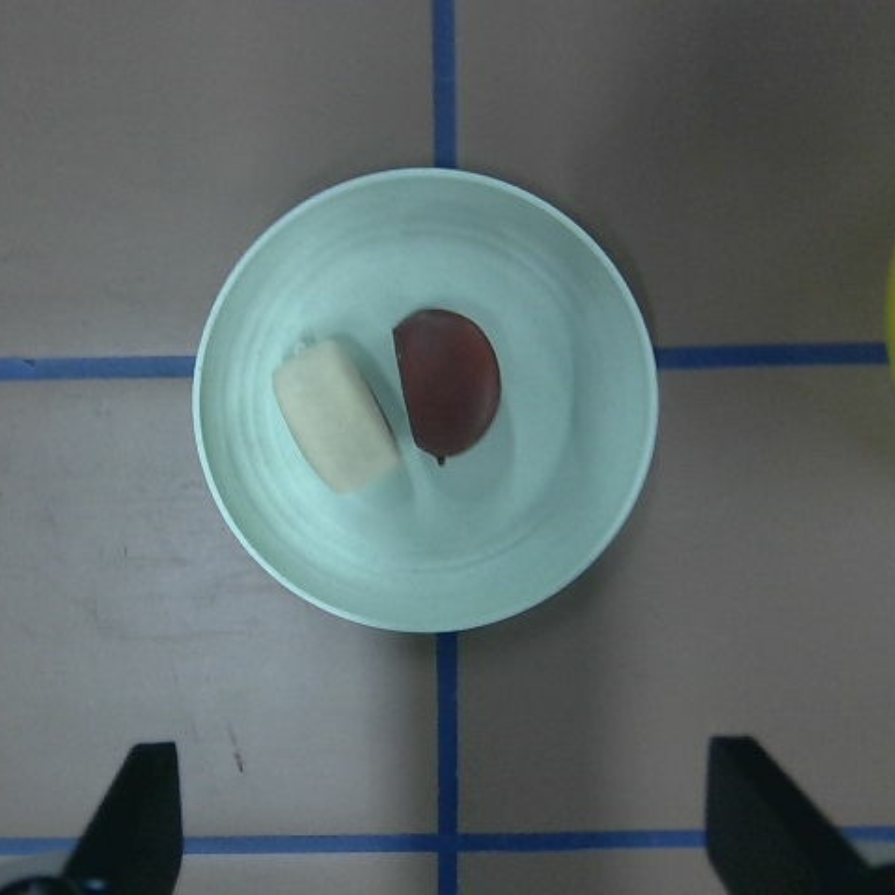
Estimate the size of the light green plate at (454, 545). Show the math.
Physical size: about 19.2 cm
Edges: (194, 400), (657, 400)
Size in the image = 657 - 194 = 463 px
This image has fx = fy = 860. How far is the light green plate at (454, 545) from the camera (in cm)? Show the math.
Depth = focal length * physical size / size in the image = 860 * 19.2 / 463 = 35.7 cm
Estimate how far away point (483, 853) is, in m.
0.418
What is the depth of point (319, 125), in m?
0.361
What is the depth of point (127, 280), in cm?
37.2
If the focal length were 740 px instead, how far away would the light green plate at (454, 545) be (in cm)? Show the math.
Depth = focal length * physical size / size in the image = 740 * 19.2 / 463 = 30.7 cm
